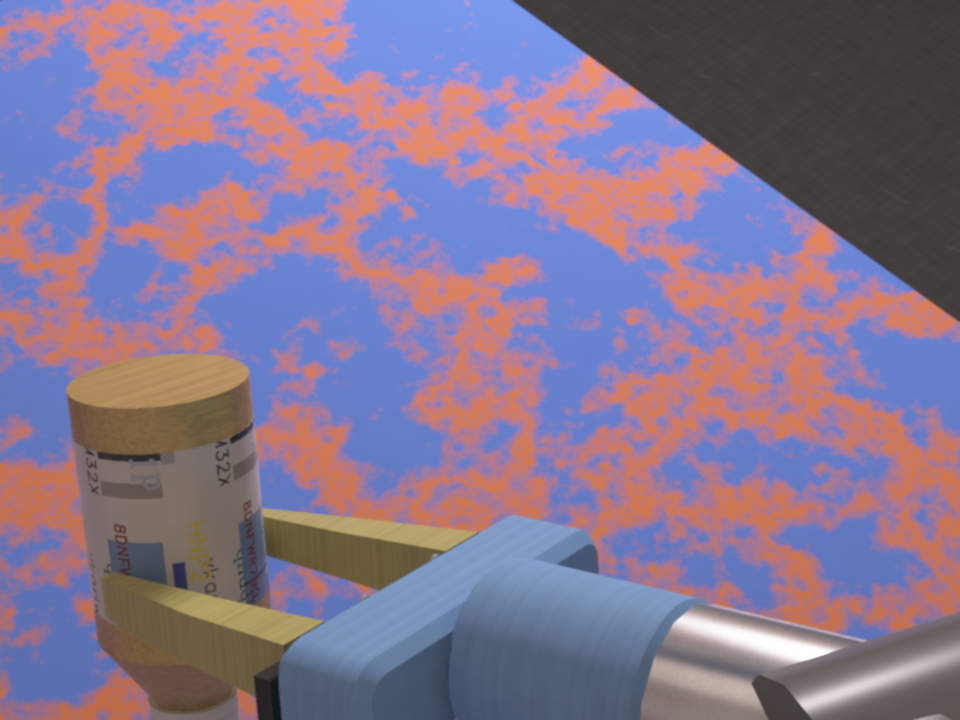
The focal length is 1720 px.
Operator: what's the real distance pixel <550, 93> to the bottle at <170, 504>
Give it in inches.
Robot: 19.6
Operator: what is distance of the bottle at <170, 504> to the camera
Give it in inches.
Robot: 21.1
Operator: Depth of pixel <253, 369> from the viewer? Give it in inches.
Robot: 33.2
Operator: Determine whether pixel <570, 704> or pixel <550, 93> is closer to the camera.
Robot: pixel <570, 704>
Operator: Kindly provide the distance between pixel <378, 226> and pixel <881, 530>. Give it in inches.
Robot: 11.9
Operator: Which has the larger depth value, pixel <378, 226> or pixel <84, 643>?
Robot: pixel <378, 226>
Operator: Can you tell how far pixel <881, 530> is from the camera? Give it in inches.
Robot: 31.3
